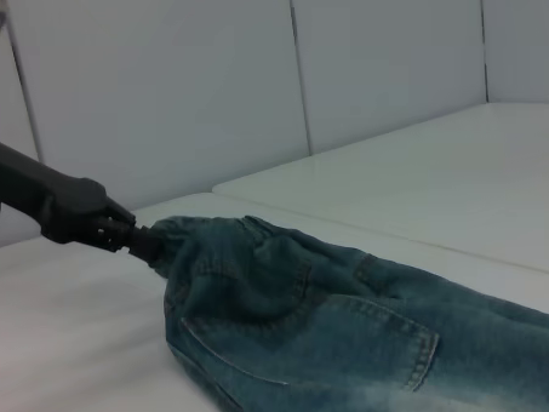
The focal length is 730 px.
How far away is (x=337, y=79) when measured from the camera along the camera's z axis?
3.540 ft

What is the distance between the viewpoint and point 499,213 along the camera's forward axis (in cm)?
71.4

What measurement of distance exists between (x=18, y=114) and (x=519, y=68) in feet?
2.575

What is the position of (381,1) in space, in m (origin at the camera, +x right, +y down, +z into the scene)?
(0.160, -0.307, 1.095)

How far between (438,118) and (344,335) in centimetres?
80.8

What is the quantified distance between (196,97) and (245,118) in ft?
0.261

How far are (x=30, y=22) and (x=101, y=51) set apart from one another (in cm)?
8.6

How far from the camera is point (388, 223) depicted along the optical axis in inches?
28.92

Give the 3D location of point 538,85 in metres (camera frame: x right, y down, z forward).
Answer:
(0.424, -0.194, 1.178)

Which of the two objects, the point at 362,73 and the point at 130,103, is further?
the point at 362,73

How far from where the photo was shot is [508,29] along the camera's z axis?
1191 millimetres

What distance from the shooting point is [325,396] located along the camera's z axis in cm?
40.8

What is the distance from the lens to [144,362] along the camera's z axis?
51.3cm

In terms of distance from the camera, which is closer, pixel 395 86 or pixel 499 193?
pixel 499 193

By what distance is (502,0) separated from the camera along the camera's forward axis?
118.3 centimetres

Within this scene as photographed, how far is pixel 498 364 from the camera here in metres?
0.404

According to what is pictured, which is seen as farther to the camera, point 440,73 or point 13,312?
point 440,73
